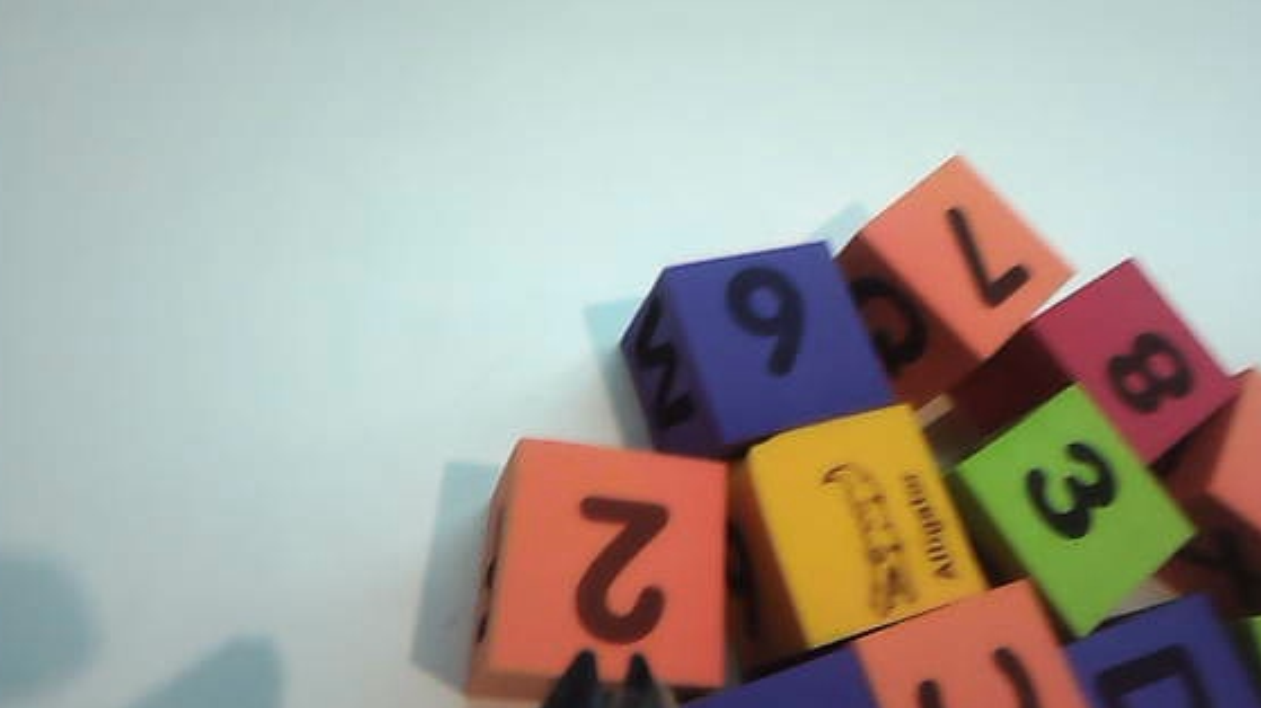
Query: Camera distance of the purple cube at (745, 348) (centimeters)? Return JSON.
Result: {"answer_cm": 26.4}
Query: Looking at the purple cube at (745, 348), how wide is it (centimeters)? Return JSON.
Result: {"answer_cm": 6.7}
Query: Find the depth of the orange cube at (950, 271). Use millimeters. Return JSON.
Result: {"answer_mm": 296}
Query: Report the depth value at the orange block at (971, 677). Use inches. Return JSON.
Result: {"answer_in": 9.4}
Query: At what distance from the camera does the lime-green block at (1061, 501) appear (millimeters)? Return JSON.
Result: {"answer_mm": 270}
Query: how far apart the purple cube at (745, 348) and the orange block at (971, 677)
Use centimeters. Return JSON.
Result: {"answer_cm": 9.4}
